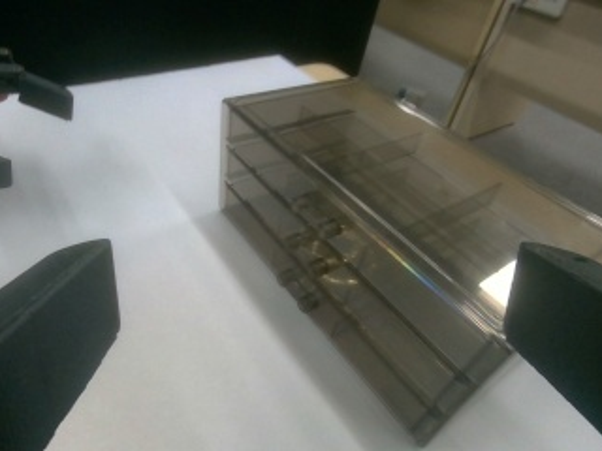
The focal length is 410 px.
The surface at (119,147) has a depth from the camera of 40.3 cm.
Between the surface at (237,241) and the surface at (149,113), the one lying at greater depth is the surface at (149,113).
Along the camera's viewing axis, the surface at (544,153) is 137.3 cm out.
